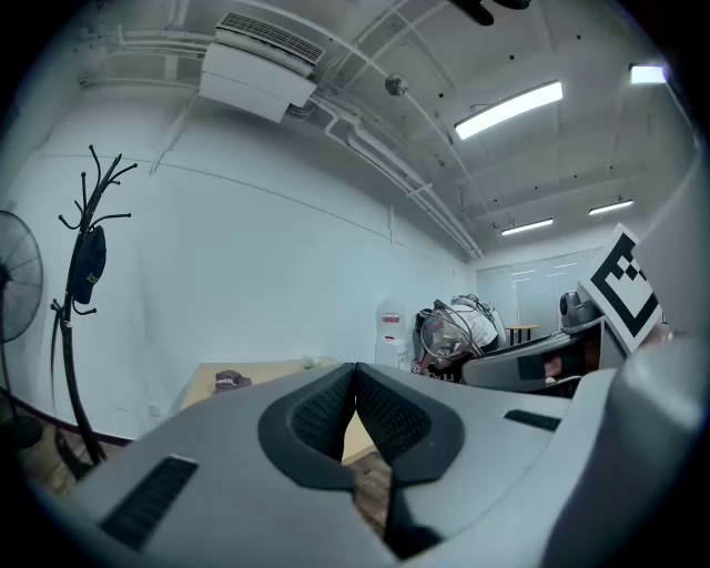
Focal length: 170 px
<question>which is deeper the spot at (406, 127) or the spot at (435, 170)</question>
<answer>The spot at (435, 170).</answer>
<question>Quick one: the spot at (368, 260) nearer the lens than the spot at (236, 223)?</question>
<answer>No.</answer>
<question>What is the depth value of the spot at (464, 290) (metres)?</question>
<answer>About 4.79 m.</answer>
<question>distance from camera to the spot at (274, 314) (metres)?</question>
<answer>About 1.34 m.</answer>
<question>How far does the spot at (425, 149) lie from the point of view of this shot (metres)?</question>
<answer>About 2.76 m.</answer>
